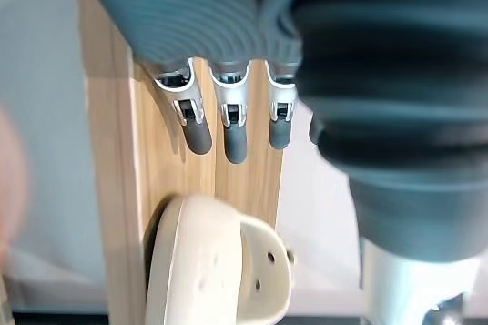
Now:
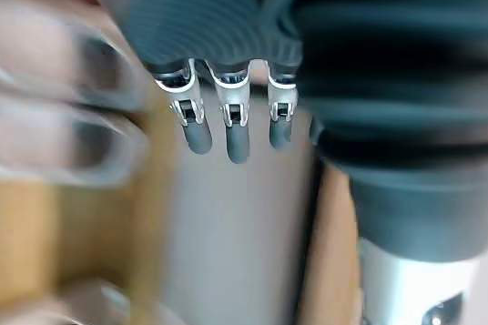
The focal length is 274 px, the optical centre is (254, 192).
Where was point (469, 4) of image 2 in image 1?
on the gripper
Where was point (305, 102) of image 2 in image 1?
on the gripper
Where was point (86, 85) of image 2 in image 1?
out of view
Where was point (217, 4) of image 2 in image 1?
on the gripper
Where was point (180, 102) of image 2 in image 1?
on the gripper
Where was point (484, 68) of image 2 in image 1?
on the gripper
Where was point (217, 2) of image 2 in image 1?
on the gripper
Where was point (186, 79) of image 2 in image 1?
on the gripper
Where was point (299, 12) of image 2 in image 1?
on the gripper
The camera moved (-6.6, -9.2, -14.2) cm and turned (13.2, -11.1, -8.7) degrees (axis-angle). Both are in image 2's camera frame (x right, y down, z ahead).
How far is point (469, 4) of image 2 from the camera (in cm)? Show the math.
In image 1: it moves with the camera, so can't triangulate
Estimated depth ~ 3.6 cm
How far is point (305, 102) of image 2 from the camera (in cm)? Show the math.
In image 1: it moves with the camera, so can't triangulate
Estimated depth ~ 5.7 cm
